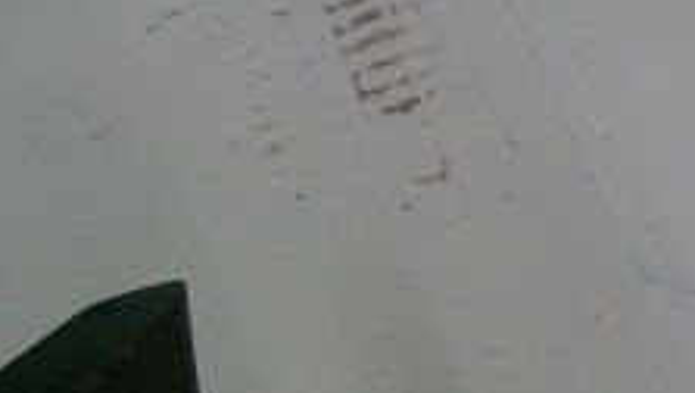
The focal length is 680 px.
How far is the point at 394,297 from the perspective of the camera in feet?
0.831

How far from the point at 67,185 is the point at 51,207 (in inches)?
0.39

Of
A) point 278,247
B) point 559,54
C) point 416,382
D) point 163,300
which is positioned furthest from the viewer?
point 559,54

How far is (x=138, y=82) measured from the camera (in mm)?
296

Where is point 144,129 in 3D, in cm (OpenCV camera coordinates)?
(-7.8, -2.5, 28.8)

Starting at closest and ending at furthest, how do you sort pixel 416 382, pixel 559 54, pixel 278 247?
pixel 416 382, pixel 278 247, pixel 559 54

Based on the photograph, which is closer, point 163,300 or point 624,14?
point 163,300

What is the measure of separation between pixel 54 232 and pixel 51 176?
2.3cm

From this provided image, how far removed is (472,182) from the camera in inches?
10.59

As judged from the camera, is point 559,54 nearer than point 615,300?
No

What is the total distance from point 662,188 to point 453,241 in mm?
90

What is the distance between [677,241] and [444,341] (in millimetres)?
103

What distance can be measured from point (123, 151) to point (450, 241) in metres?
0.133

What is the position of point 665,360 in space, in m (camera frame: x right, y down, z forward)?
(0.120, 0.061, 0.236)

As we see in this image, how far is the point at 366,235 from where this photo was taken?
26.4 centimetres

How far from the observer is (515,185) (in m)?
0.267

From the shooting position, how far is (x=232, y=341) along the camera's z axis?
0.252 metres

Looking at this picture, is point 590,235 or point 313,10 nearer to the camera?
point 590,235

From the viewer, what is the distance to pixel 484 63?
0.949 feet

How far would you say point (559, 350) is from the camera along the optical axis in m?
0.241

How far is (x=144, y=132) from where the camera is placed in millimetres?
287

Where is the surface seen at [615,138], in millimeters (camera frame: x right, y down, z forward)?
(112, -24, 272)

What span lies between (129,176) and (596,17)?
20.7 cm
